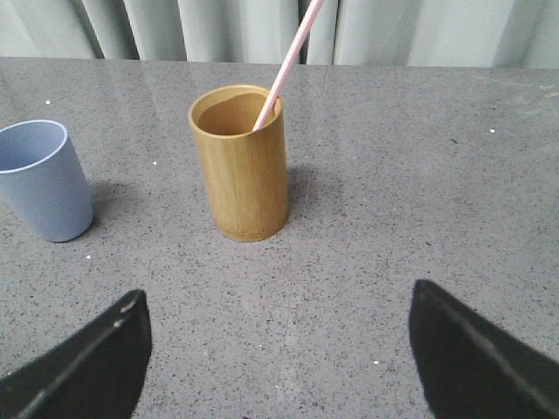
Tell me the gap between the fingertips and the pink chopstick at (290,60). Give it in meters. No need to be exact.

About 0.27 m.

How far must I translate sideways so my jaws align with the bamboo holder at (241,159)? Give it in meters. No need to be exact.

Left: 0.03 m.

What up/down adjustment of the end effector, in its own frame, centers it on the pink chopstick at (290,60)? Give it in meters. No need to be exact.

Up: 0.05 m.

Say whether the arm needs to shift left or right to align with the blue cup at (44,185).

Left.

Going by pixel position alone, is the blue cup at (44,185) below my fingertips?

No.

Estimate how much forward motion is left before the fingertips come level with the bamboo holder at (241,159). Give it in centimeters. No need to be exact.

About 24 cm.

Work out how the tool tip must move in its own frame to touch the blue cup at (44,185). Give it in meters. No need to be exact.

Left: 0.21 m; down: 0.05 m; forward: 0.26 m.

